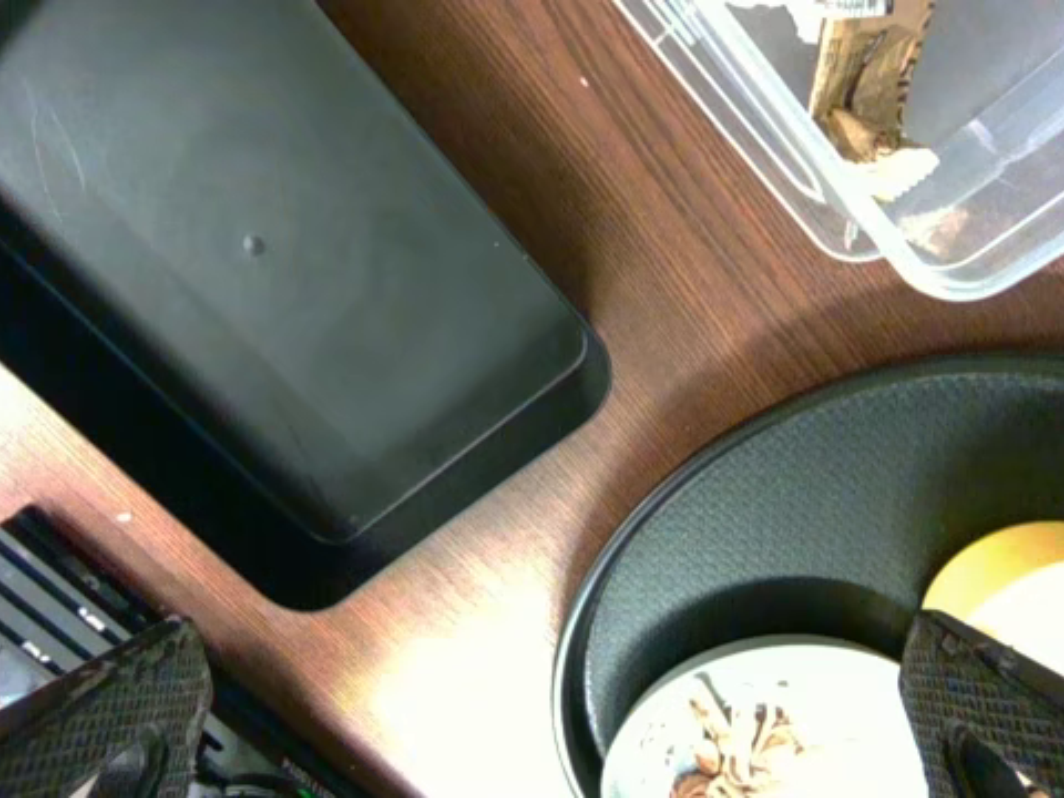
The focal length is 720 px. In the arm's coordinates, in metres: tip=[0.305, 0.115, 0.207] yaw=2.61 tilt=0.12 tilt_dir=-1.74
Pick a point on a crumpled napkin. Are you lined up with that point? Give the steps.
Crumpled napkin: at (870, 100)
Going straight down, the gripper lands at: (580, 312)
Gap right in the image ~ 0.097 m
Gap up in the image ~ 0.078 m
Image right, in the arm's axes = (cos(yaw), sin(yaw)) = (cos(2.61), sin(2.61)) = (-0.862, 0.507)
Image up, in the arm's axes = (-sin(yaw), cos(yaw)) = (-0.507, -0.862)
Move = gap right * image right + gap up * image up = 0.097 * (-0.862, 0.507) + 0.078 * (-0.507, -0.862) = (-0.123, -0.018) m
Target = tip + move = (0.305, 0.115) + (-0.123, -0.018) = (0.182, 0.097) m
Length of the move = sqrt((-0.123)**2 + (-0.018)**2) = 0.124 m
Lined up (within 0.02 m)? 0.124 >= 0.02, so no
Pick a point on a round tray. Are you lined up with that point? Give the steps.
Round tray: at (781, 510)
Going straight down, the gripper lands at: (580, 312)
Gap right in the image ~ 0.093 m
Gap up in the image ~ -0.094 m
Image right, in the arm's axes = (cos(yaw), sin(yaw)) = (cos(2.61), sin(2.61)) = (-0.862, 0.507)
Image up, in the arm's axes = (-sin(yaw), cos(yaw)) = (-0.507, -0.862)
Move = gap right * image right + gap up * image up = 0.093 * (-0.862, 0.507) + (-0.094) * (-0.507, -0.862) = (-0.033, 0.128) m
Target = tip + move = (0.305, 0.115) + (-0.033, 0.128) = (0.272, 0.243) m
Length of the move = sqrt((-0.033)**2 + 0.128**2) = 0.132 m
Lined up (within 0.02 m)? 0.132 >= 0.02, so no
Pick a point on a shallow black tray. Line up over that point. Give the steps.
Shallow black tray: at (249, 264)
Going straight down, the gripper lands at: (580, 312)
Gap right in the image ~ -0.139 m
Gap up in the image ~ 0.013 m
Image right, in the arm's axes = (cos(yaw), sin(yaw)) = (cos(2.61), sin(2.61)) = (-0.862, 0.507)
Image up, in the arm's axes = (-sin(yaw), cos(yaw)) = (-0.507, -0.862)
Move = gap right * image right + gap up * image up = -0.139 * (-0.862, 0.507) + 0.013 * (-0.507, -0.862) = (0.113, -0.082) m
Target = tip + move = (0.305, 0.115) + (0.113, -0.082) = (0.418, 0.033) m
Length of the move = sqrt(0.113**2 + (-0.082)**2) = 0.140 m
Already lined up (within 0.02 m)? 0.140 >= 0.02, so no
